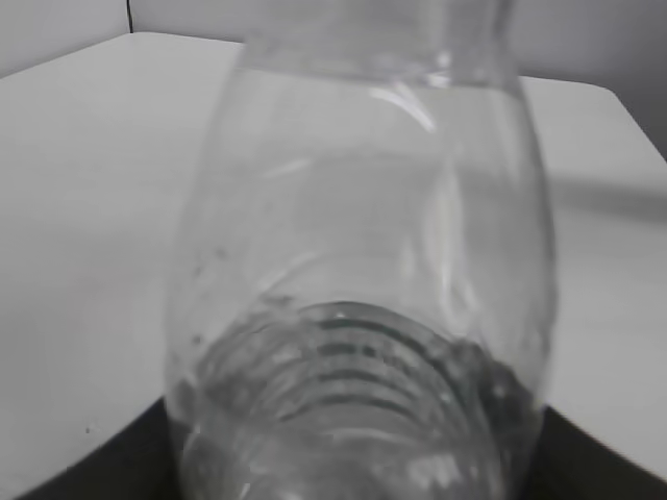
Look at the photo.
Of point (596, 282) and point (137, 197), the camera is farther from point (137, 197).
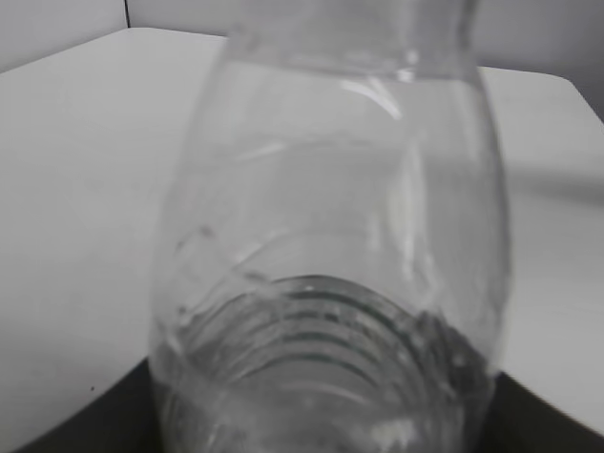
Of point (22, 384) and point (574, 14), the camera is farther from point (574, 14).
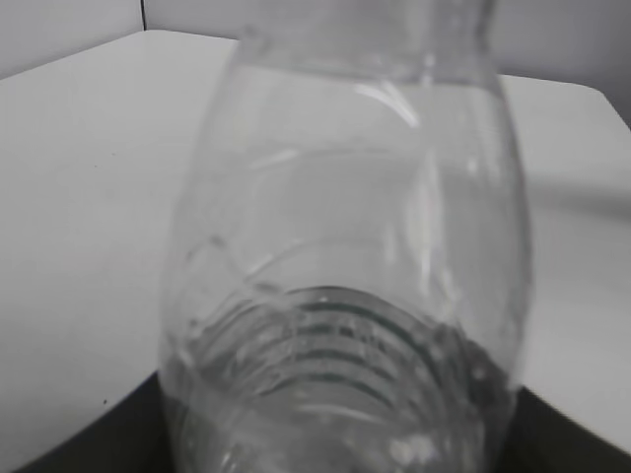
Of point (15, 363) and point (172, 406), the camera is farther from point (15, 363).
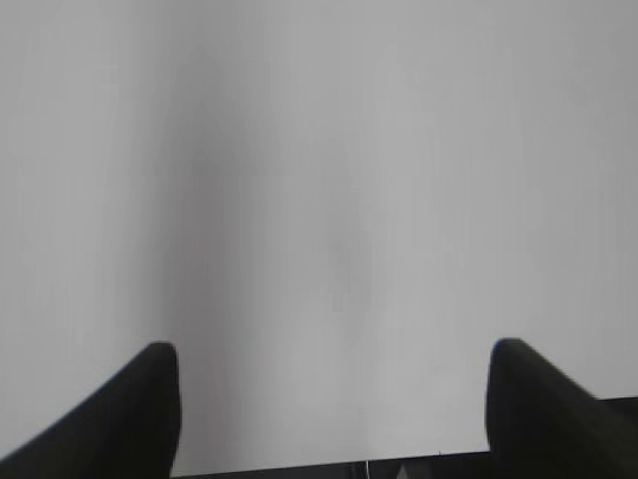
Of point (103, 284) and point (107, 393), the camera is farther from point (103, 284).
